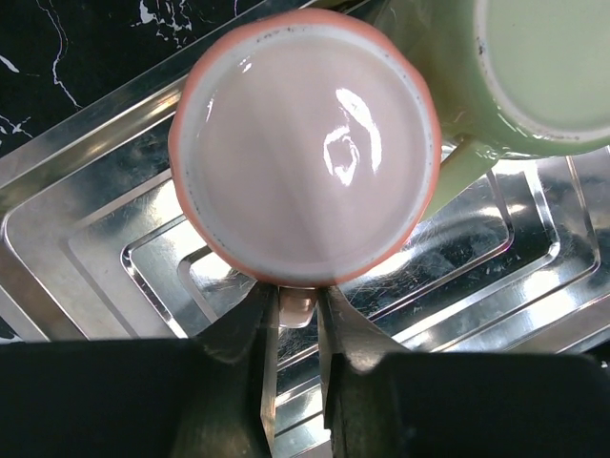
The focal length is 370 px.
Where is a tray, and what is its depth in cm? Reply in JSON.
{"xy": [105, 260], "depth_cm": 19.6}
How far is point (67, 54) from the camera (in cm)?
17.0
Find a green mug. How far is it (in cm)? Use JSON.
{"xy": [516, 71], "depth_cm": 10.2}
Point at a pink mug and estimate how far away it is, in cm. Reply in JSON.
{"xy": [306, 131], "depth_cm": 10.0}
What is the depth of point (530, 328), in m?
0.233
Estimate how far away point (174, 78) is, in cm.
17.2
